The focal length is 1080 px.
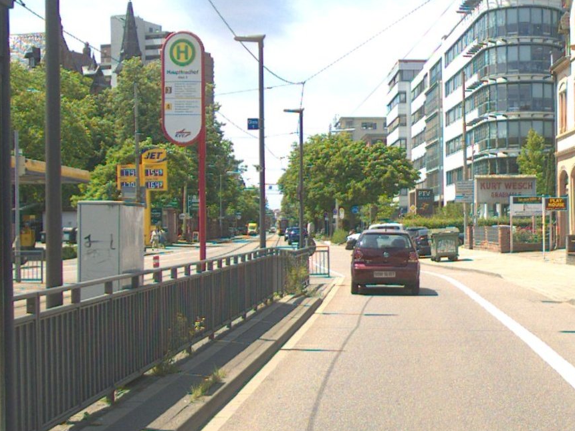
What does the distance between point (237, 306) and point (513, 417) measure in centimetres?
705

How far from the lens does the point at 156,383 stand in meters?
9.81

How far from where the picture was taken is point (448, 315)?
62.3 feet

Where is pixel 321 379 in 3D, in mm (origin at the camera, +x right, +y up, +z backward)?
(344, -1583, -11007)

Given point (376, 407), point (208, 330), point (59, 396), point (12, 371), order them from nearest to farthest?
1. point (12, 371)
2. point (59, 396)
3. point (376, 407)
4. point (208, 330)

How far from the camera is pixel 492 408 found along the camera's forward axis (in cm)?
908

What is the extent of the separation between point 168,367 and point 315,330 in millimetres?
5991

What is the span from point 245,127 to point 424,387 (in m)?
9.96

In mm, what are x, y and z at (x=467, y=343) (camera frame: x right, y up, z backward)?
(2384, -1636, -14223)

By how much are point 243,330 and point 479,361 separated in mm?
3589

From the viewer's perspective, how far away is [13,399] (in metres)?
6.41

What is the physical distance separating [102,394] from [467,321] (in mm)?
10362

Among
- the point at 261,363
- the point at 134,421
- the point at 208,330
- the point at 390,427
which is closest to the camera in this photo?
the point at 134,421

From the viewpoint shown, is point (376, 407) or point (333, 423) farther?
point (376, 407)

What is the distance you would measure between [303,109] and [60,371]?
73.3ft

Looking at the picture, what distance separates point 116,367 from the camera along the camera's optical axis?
8714mm

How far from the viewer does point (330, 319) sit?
59.6 feet

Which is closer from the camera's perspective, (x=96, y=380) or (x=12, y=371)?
(x=12, y=371)

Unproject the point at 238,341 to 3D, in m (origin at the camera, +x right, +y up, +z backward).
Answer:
(-0.58, -1.46, -13.29)

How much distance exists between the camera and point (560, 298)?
23936mm

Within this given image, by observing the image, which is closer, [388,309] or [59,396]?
[59,396]

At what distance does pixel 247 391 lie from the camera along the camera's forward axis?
10.3 metres

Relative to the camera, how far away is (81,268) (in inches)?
373
